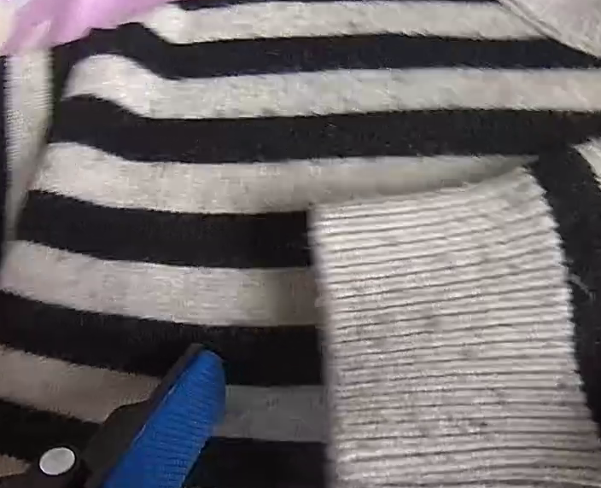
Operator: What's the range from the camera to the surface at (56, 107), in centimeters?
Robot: 14.9
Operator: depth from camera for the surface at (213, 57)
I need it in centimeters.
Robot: 15.4
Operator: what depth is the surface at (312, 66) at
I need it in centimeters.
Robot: 14.5
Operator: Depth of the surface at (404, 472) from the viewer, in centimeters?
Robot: 9.3
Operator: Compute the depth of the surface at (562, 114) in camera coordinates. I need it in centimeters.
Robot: 12.4
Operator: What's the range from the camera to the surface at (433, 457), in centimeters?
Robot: 9.2
